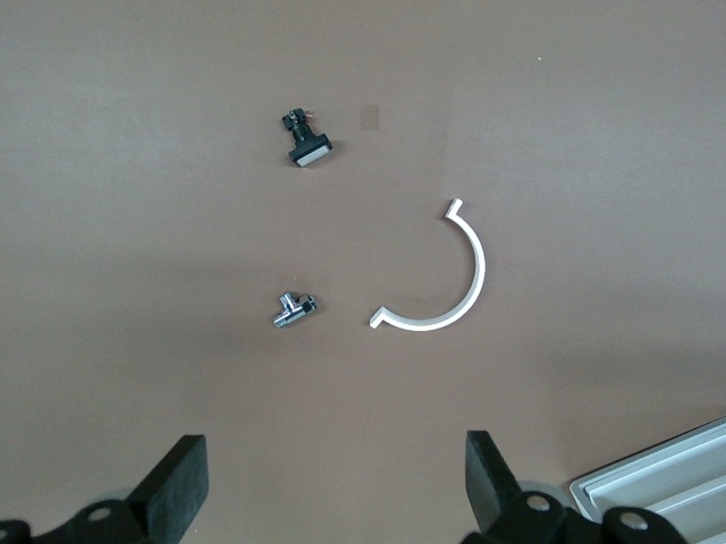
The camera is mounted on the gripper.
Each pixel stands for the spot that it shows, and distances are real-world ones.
Tell me how far it is between the spot at 394,231 and the spot at 438,108. Answer in a sentence.
Answer:
The straight-line distance between the spot at 394,231 and the spot at 438,108 is 162 millimeters.
Looking at this photo, what's the depth of the spot at 641,462? Answer in a sentence.
Answer:
Seen from the camera, the spot at 641,462 lies at a depth of 580 millimeters.
Quick one: depth of the spot at 114,218? Answer in a sentence.
Answer:
The image puts the spot at 114,218 at a depth of 577 millimeters.
